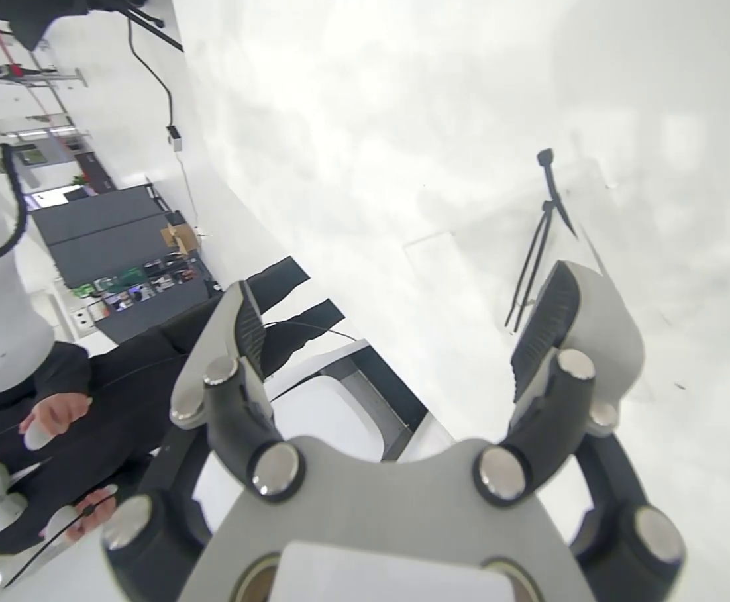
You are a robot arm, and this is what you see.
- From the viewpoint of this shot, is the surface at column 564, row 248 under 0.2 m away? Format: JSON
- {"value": true}
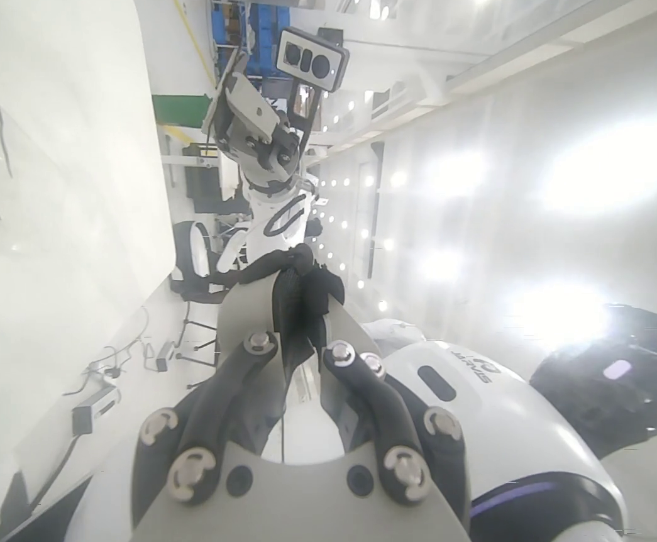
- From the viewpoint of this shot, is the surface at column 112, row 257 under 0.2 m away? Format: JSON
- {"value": false}
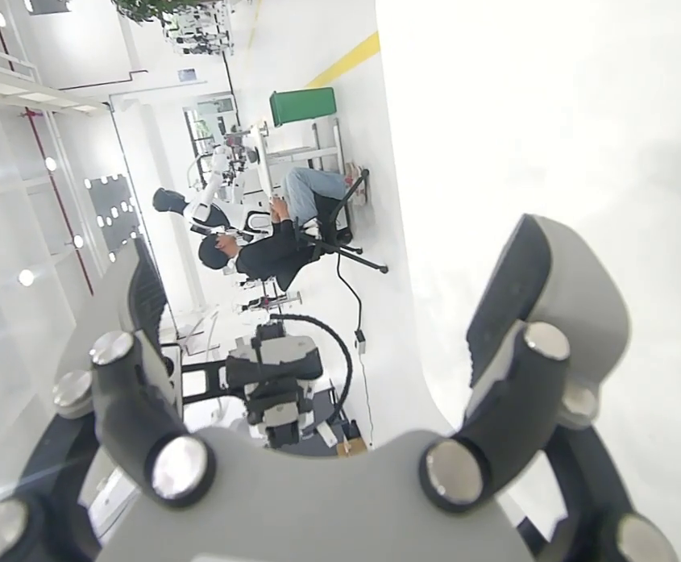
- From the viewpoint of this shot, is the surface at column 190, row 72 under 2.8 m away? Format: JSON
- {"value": false}
